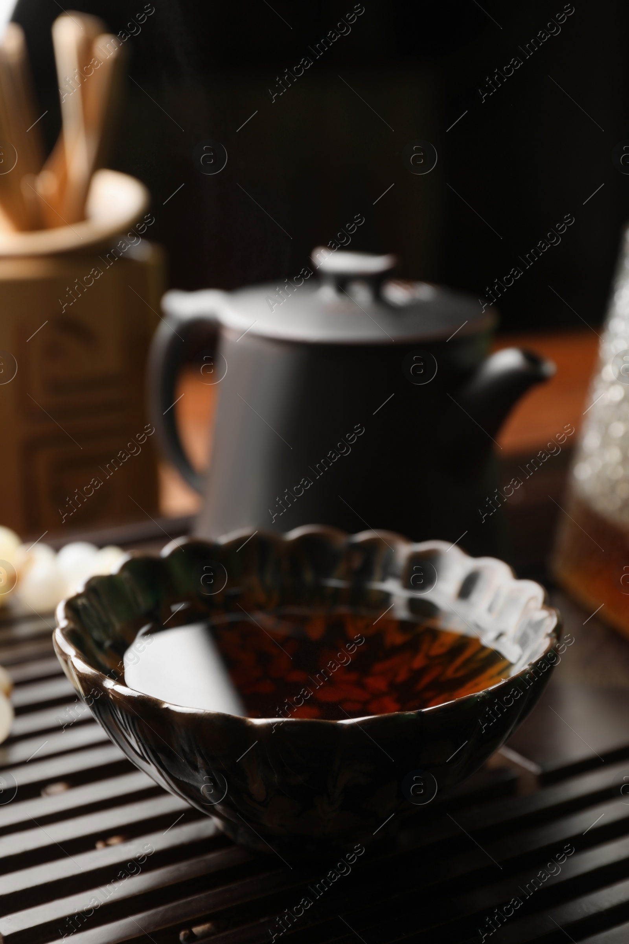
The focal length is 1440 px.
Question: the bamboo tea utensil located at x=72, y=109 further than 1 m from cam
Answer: No

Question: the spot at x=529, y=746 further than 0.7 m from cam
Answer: No

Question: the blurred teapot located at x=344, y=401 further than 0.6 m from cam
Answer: No

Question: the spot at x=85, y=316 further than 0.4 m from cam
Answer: Yes

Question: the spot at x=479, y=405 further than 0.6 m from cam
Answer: No

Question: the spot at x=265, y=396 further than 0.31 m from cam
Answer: Yes

